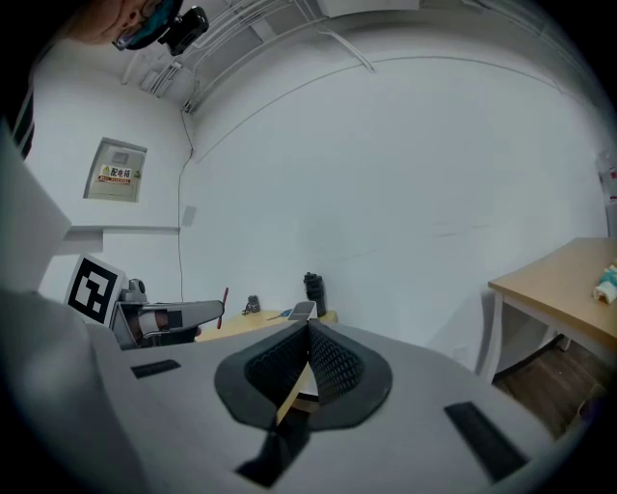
In camera coordinates, the spot at pixel (376, 263) has a depth of 58.6 centimetres.
Between the spot at pixel (181, 314) and the spot at pixel (391, 233), the nearer to the camera turns out to be the spot at pixel (181, 314).
Measured from the camera, the spot at pixel (274, 170) is 76.9 centimetres away.
The distance separating the spot at pixel (274, 170) and the spot at pixel (376, 263) is roughly 73.1 centimetres.
The distance between the camera and the spot at pixel (427, 205) comes out to 49.8 centimetres.
Seen from the camera, the spot at pixel (401, 305) lies at a depth of 54.4 centimetres.
